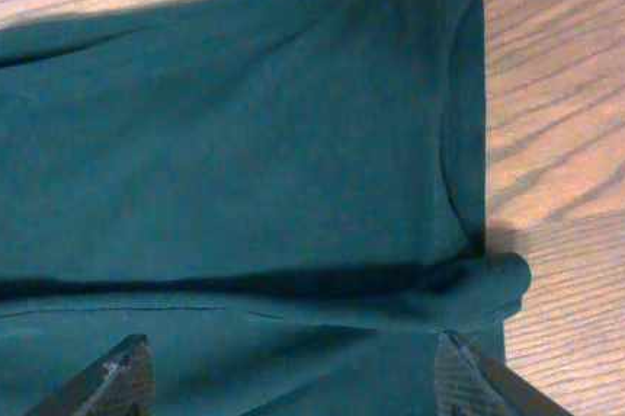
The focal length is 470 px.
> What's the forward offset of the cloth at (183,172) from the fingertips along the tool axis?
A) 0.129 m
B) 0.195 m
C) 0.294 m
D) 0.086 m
B
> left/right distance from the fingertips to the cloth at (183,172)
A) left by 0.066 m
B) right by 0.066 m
A
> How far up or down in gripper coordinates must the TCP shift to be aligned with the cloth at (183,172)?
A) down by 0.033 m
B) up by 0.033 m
A
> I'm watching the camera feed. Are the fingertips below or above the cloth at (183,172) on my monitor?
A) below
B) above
A
